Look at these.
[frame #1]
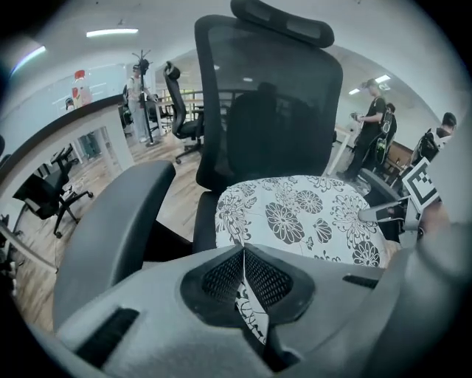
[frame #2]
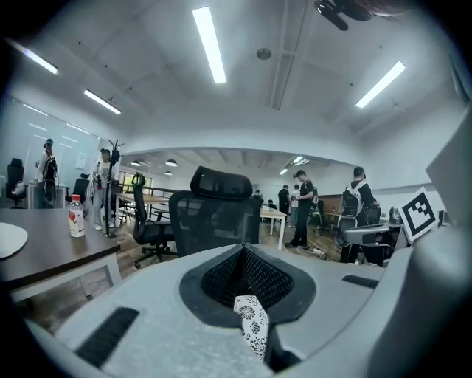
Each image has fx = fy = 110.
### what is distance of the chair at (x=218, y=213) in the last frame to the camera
54.3 cm

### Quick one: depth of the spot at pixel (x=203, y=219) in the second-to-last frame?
27.6 cm

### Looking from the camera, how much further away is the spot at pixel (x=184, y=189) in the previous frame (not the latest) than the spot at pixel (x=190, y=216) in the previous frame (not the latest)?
18.6 cm

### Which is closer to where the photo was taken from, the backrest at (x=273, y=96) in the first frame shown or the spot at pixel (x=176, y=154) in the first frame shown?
The backrest at (x=273, y=96) in the first frame shown

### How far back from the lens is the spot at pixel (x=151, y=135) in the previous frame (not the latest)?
170.9 cm

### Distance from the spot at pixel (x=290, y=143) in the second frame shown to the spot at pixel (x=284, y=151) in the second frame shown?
25.2 cm

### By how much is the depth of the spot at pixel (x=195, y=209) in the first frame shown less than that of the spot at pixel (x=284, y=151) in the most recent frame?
146.6 cm

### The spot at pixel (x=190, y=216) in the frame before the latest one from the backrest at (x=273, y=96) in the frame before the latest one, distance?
80.7 cm

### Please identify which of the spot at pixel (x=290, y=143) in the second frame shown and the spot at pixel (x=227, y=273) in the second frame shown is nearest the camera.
The spot at pixel (x=227, y=273) in the second frame shown

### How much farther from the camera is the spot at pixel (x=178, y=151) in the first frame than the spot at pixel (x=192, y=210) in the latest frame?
99.7 cm

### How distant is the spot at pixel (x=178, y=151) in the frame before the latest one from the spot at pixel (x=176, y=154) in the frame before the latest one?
7.2 cm

